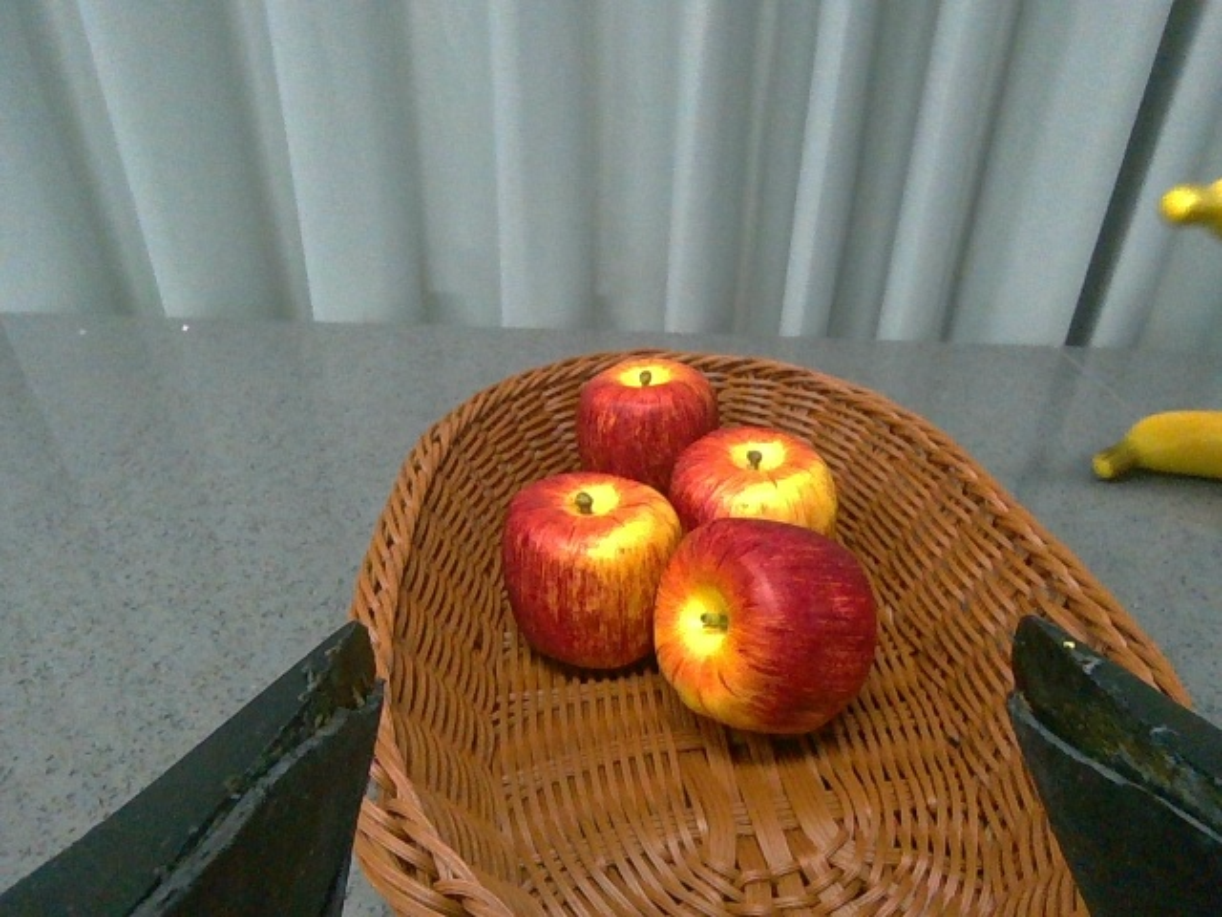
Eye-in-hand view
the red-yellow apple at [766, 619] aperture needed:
0.069 meters
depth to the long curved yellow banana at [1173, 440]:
0.434 meters
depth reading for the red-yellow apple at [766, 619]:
0.221 meters
